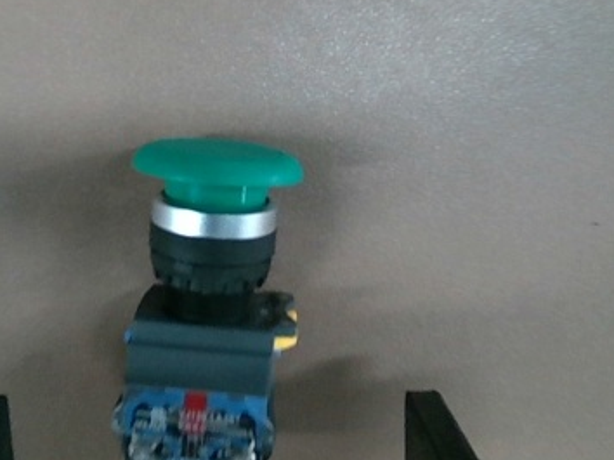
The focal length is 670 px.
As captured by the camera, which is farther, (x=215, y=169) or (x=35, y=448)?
(x=35, y=448)

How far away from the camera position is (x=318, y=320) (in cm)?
17.9

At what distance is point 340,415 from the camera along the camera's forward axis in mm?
184

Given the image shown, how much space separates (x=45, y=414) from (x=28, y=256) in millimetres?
43

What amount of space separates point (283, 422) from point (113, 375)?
0.047m

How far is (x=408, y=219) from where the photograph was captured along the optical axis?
0.575ft

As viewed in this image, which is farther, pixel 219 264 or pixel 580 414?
pixel 580 414

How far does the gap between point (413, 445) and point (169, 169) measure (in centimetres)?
7.9

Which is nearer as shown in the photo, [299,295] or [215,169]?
[215,169]

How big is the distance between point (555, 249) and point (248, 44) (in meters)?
0.094

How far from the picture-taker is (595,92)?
0.566 ft

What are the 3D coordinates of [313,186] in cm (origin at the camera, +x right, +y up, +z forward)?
(0.1, 1.1, 17.3)

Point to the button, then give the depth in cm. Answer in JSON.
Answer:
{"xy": [210, 297], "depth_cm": 15.5}

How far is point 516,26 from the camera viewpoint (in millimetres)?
168

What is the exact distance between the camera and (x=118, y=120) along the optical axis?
16.6cm

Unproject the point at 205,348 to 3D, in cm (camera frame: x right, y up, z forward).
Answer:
(-2.3, -2.6, 15.3)

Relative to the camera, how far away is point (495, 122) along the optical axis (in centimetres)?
17.2

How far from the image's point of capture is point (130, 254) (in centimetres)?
17.3
